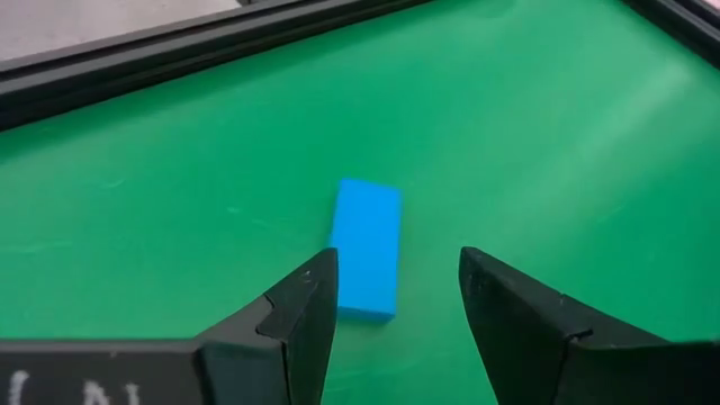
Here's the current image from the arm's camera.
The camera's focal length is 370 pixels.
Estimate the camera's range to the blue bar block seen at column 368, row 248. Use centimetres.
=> About 15.2 cm from the camera.
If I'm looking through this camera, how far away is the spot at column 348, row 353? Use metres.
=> I'd say 0.146 m.
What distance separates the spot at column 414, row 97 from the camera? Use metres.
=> The spot at column 414, row 97 sits about 0.231 m away.
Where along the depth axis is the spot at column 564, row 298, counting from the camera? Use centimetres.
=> Estimated at 7.3 cm.
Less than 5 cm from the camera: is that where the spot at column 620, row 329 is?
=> Nope.
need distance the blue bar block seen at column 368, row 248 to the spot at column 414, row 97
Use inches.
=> Looks like 4.8 in.
